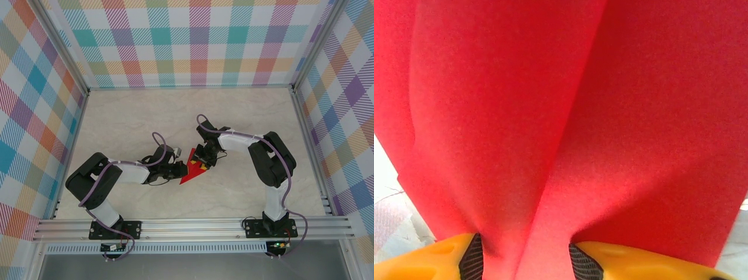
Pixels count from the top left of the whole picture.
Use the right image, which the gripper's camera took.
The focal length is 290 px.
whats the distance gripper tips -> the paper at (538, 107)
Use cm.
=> 5.6 cm.
